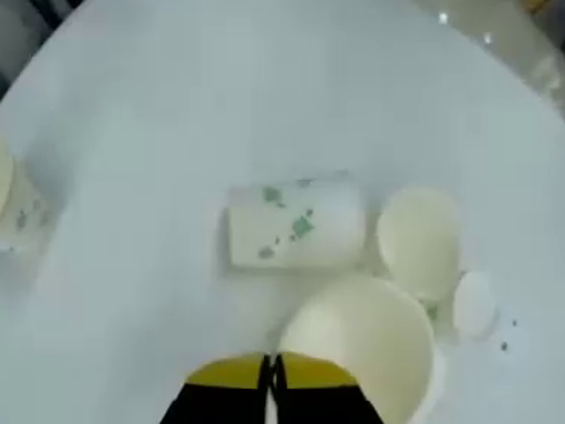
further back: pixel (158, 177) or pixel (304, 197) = pixel (158, 177)
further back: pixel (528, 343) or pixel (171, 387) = pixel (528, 343)
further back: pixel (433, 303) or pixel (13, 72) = pixel (13, 72)
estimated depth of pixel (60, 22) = 26.5 centimeters
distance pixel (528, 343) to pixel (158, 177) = 46.7 centimeters
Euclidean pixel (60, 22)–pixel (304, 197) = 34.7 centimeters
